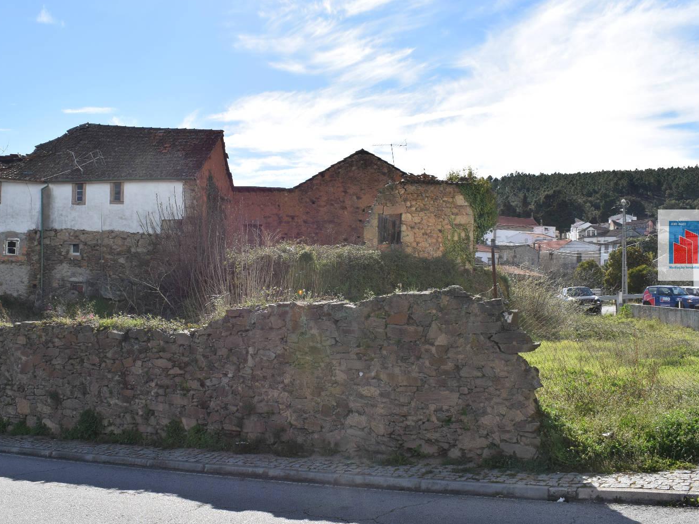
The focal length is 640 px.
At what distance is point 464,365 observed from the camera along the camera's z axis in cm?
853

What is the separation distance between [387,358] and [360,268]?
930cm

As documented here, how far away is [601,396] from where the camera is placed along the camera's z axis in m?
10.2

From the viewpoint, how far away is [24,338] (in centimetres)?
1206

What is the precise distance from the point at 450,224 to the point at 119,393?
12653mm

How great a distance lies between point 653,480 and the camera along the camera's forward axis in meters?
7.46

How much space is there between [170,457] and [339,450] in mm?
2704

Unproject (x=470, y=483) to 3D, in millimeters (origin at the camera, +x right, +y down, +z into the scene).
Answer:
(1427, 2635, 7841)

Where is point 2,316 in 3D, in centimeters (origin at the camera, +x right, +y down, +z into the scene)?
(-1199, 189, 2131)

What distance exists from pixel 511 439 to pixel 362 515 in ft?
7.69

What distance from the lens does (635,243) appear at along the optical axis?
51.4m

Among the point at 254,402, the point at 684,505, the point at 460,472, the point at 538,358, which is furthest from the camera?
the point at 538,358

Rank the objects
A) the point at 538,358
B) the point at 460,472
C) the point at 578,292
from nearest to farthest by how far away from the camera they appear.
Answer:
the point at 460,472, the point at 538,358, the point at 578,292

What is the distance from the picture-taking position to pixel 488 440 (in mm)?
8455

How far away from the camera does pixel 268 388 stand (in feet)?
32.1

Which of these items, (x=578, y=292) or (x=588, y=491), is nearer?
(x=588, y=491)

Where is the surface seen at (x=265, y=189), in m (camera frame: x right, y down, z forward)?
(-3.69, -3.18, 27.70)

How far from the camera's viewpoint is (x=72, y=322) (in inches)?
462

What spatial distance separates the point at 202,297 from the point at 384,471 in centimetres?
996

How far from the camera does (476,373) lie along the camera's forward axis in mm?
8476

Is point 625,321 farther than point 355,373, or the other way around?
point 625,321

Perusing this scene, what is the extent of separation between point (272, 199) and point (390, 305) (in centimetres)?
1883

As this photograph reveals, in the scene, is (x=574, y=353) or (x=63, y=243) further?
(x=63, y=243)
